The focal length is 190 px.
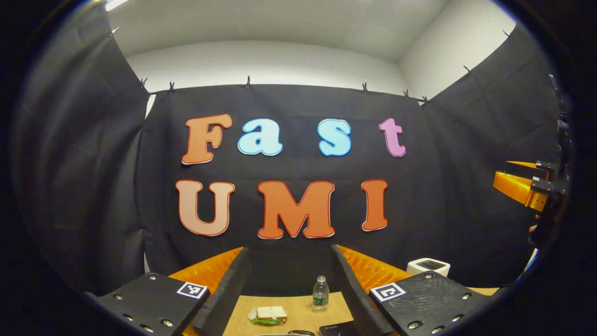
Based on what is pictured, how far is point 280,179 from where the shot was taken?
0.799 meters

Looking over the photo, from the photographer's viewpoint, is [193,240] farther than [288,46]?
No

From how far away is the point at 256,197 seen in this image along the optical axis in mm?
763

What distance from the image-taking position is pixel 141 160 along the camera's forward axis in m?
0.645

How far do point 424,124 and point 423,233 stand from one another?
2.178 feet

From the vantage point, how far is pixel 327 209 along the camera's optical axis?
0.782 meters

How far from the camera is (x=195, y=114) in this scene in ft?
2.724

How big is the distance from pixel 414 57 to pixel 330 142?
2.008 metres

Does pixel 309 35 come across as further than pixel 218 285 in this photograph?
Yes

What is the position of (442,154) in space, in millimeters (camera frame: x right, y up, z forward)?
(769, 64, 767)

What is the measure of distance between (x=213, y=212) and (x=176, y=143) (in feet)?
1.414

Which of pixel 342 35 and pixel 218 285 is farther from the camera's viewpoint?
pixel 342 35

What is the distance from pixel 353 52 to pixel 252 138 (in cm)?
208.2

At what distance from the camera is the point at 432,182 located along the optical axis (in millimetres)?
741

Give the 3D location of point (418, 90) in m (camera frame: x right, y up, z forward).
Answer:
(1.421, 0.980, 1.663)

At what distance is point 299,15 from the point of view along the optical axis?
1418 millimetres

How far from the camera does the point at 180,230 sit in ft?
2.268

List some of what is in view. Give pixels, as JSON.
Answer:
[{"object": "wooden table", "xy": [291, 307]}, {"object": "small plastic bottle", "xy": [319, 293]}, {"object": "sandwich", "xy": [267, 314]}, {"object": "dark loop handle", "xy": [301, 332]}]
